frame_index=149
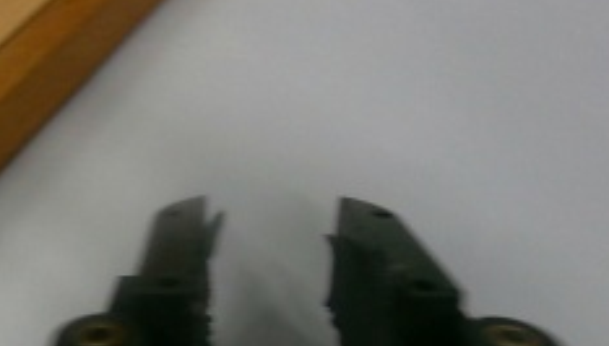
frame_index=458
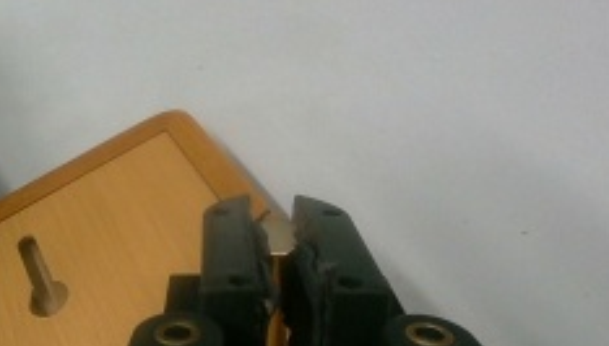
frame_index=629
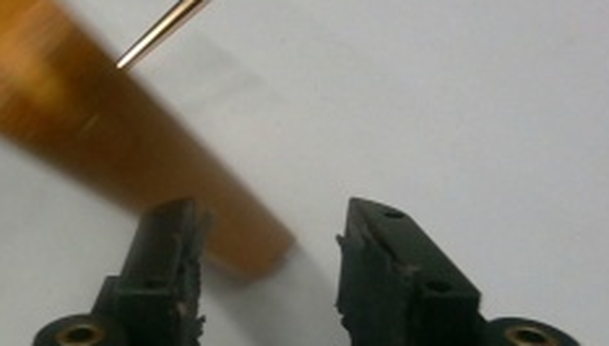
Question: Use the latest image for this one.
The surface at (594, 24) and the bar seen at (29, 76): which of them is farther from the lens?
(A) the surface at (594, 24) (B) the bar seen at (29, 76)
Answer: (A)

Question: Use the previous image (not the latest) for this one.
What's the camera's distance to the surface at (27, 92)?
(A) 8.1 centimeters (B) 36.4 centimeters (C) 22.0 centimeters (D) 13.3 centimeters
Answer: (C)

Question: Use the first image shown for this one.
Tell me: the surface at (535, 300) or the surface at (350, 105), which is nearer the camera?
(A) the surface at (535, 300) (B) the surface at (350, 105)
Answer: (A)

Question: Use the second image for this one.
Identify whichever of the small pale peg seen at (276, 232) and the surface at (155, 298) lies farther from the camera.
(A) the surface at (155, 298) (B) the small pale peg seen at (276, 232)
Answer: (A)

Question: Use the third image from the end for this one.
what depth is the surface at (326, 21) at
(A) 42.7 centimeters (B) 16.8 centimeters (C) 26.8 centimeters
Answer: (B)

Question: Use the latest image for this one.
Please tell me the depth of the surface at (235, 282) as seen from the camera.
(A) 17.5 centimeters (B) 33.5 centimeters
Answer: (A)

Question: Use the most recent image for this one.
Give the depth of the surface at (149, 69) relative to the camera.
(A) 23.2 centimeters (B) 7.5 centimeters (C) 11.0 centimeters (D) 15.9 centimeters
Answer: (A)

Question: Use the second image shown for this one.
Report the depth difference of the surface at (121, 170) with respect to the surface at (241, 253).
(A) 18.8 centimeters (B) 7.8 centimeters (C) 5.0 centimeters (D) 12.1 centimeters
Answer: (B)

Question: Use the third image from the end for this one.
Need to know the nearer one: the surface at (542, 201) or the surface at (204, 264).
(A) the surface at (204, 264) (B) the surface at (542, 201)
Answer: (A)

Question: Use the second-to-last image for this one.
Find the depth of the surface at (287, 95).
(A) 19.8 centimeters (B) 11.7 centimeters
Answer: (A)

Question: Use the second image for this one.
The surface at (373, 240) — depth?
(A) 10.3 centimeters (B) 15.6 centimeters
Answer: (B)

